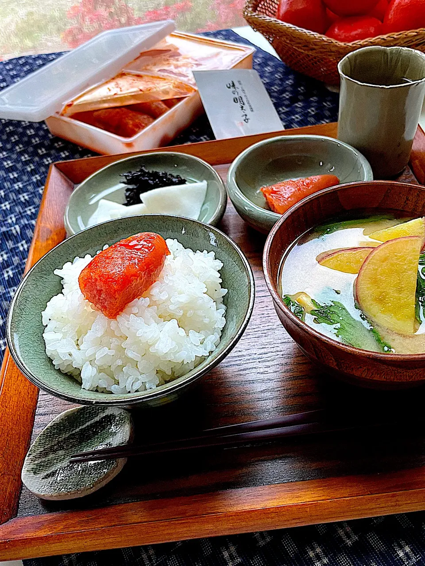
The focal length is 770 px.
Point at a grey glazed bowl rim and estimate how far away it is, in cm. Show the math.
Location: (140, 394)
Edge pixels: (17, 365), (254, 297)
Size in the image = sqrt((254 - 17)**2 + (365 - 297)**2) = 247 px
Actual size ~ 11.6 cm
Depth = focal length * actual size / size in the image = 770 * 11.6 / 247 = 36.2 cm
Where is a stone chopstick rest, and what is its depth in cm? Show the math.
Location: (70, 441)
Edge pixels: (29, 490), (127, 411)
Size in the image = sqrt((127 - 29)**2 + (490 - 411)**2) = 126 px
Actual size ~ 6.3 cm
Depth = focal length * actual size / size in the image = 770 * 6.3 / 126 = 38.5 cm
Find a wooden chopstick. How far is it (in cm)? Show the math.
Location: (203, 443)
Edge pixels: (70, 459), (357, 427)
Size in the image = sqrt((357 - 70)**2 + (459 - 427)**2) = 289 px
Actual size ~ 14.0 cm
Depth = focal length * actual size / size in the image = 770 * 14.0 / 289 = 37.3 cm
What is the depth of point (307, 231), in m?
0.415
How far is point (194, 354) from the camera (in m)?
0.378
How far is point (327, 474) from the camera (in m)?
0.365
